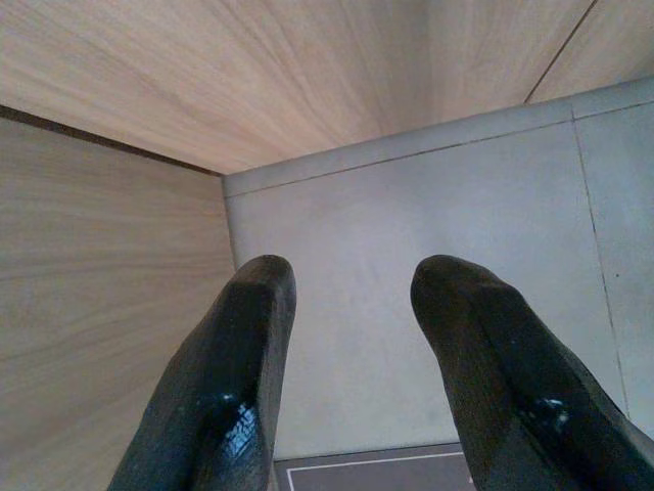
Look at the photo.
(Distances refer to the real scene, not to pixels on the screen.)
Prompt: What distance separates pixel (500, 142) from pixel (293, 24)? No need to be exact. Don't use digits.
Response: forty-seven centimetres

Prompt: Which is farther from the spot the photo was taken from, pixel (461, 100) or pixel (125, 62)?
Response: pixel (461, 100)

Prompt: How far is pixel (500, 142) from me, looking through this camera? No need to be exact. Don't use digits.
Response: sixty-six centimetres

